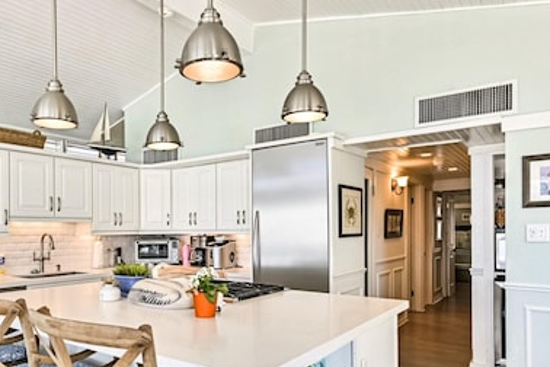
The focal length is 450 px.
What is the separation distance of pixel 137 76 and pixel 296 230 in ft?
8.77

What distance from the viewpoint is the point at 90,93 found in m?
5.09

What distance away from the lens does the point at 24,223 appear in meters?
4.38

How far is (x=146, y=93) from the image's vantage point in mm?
5581

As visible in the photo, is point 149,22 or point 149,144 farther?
point 149,22

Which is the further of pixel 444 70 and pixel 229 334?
pixel 444 70

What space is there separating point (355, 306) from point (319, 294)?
456mm

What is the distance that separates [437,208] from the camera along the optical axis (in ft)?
29.7

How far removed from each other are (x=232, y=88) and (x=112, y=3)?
1.49 meters

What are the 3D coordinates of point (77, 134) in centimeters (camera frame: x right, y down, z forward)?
(-259, -65, 561)

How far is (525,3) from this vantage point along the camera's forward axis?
3.59 metres

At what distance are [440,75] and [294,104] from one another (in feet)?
5.53

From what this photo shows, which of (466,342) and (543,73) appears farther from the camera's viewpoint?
(466,342)

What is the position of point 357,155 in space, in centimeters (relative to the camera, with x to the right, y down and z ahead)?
(77, -26, 461)

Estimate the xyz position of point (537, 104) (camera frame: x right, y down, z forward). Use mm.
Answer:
(1788, -528, 3529)

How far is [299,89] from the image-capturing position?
2.80m

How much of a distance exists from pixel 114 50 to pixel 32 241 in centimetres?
221

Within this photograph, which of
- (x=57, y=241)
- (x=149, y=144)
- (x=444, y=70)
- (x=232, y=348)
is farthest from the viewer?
(x=57, y=241)

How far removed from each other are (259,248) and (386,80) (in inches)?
73.5

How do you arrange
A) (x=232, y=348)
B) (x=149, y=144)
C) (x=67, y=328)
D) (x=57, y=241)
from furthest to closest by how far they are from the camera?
(x=57, y=241)
(x=149, y=144)
(x=232, y=348)
(x=67, y=328)

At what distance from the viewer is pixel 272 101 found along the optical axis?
15.5ft

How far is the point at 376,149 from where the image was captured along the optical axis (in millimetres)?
4499

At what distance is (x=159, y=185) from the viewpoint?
17.6ft
